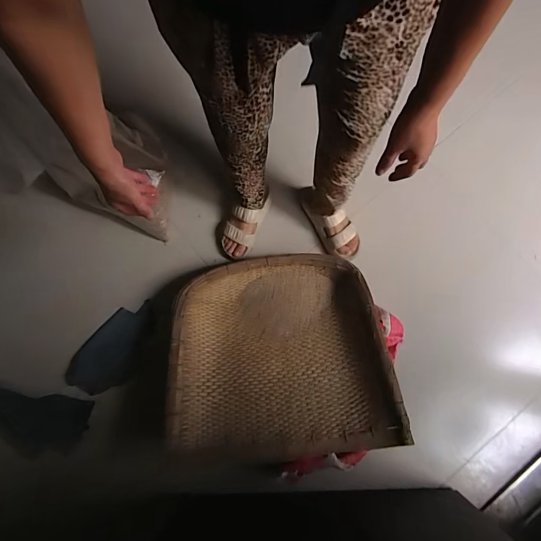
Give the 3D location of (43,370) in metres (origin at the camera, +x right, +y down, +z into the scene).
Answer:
(-0.708, 0.313, 1.128)

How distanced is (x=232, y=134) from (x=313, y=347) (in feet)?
2.03

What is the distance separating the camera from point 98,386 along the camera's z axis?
111.4 cm

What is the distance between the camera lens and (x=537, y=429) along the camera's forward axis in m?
1.06

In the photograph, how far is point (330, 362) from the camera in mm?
1012

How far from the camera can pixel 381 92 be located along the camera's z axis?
62.4 cm

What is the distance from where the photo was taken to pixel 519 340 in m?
1.19

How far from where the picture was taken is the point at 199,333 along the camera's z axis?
3.523 feet

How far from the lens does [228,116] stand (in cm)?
69.2

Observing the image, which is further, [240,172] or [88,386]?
[88,386]

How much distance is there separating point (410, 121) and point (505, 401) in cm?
103.0

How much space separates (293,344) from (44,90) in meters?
0.83

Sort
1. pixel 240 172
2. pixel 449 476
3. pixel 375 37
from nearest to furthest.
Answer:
pixel 375 37
pixel 240 172
pixel 449 476

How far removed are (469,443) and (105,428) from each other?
3.715 ft

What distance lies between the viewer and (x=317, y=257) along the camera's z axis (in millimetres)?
1095

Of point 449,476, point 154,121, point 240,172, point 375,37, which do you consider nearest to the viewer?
point 375,37

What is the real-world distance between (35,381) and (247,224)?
0.82m

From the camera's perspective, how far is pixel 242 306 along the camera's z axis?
3.715 feet

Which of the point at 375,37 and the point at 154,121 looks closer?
the point at 375,37

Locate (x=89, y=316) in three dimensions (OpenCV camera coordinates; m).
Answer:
(-0.582, 0.151, 1.164)

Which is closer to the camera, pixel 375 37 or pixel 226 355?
pixel 375 37

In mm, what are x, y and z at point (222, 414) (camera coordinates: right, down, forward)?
(-132, 397, 970)

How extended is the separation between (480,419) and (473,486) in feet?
0.65
